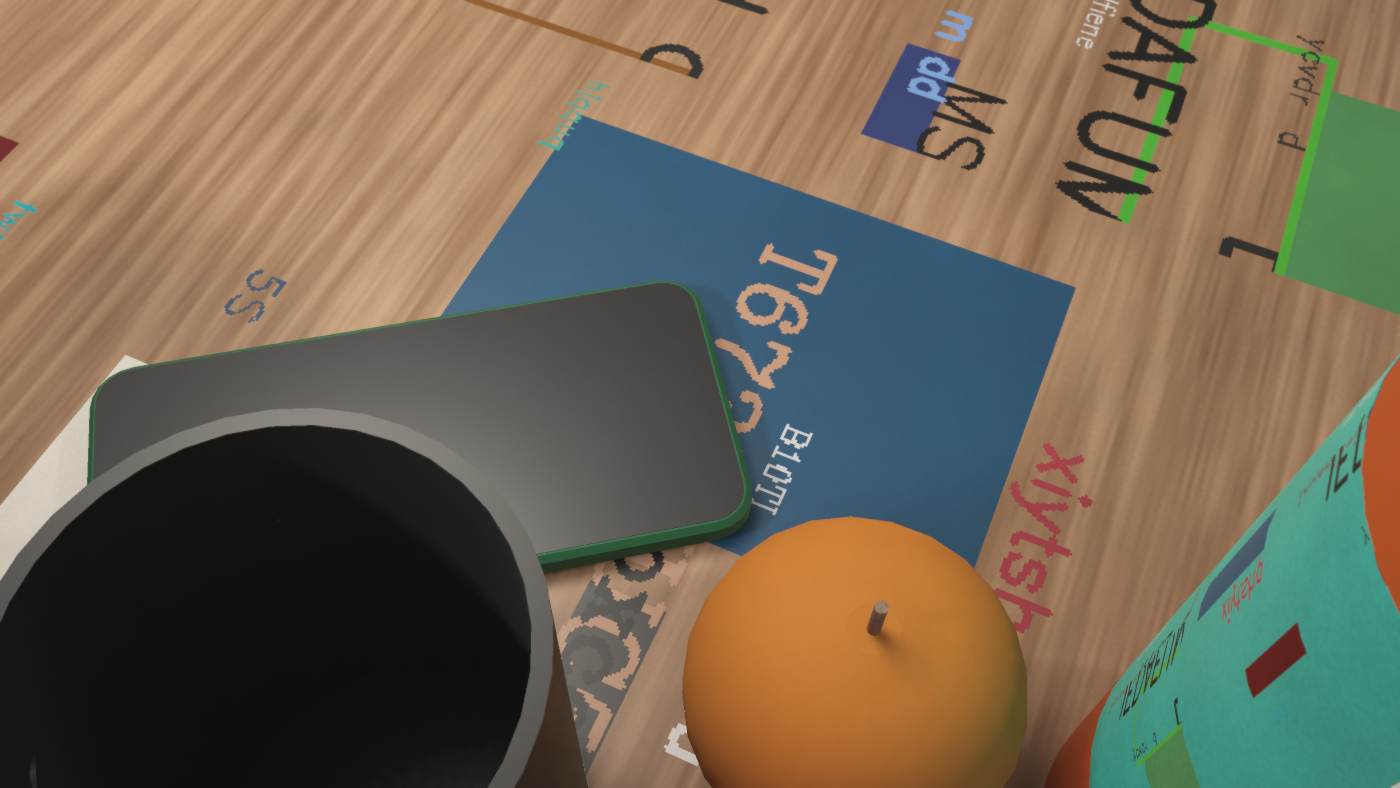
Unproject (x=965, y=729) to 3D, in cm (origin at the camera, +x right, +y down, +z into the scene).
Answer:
(4.6, 5.9, 22.5)

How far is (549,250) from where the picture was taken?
34.9 centimetres

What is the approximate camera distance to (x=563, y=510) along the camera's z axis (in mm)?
298

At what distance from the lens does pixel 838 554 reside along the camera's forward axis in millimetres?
238

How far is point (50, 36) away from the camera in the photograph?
1.276 ft

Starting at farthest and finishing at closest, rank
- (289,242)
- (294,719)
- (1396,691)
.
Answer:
(289,242)
(294,719)
(1396,691)

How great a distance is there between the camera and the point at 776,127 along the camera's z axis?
37.5cm

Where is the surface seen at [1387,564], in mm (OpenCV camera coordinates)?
(73, 18, 137)

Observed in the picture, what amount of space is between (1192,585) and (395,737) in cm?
18.4

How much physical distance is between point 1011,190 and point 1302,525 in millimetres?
218

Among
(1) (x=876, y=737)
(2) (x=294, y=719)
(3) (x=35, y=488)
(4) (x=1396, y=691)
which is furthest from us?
(3) (x=35, y=488)

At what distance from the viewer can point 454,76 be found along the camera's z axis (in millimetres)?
383

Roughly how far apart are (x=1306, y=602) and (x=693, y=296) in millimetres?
199

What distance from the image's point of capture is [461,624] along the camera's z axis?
0.25m

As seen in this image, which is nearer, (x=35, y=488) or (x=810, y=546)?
(x=810, y=546)

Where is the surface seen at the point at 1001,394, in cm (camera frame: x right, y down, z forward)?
(7.7, 0.0, 32.7)

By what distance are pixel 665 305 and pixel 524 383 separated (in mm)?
42

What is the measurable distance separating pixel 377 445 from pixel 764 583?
7.9cm

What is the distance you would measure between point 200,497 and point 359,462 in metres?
0.03

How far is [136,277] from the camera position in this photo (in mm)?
342

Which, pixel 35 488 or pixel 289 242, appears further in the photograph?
pixel 289 242

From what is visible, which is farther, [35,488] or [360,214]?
[360,214]

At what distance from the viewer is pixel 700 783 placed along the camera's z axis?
27.4 centimetres
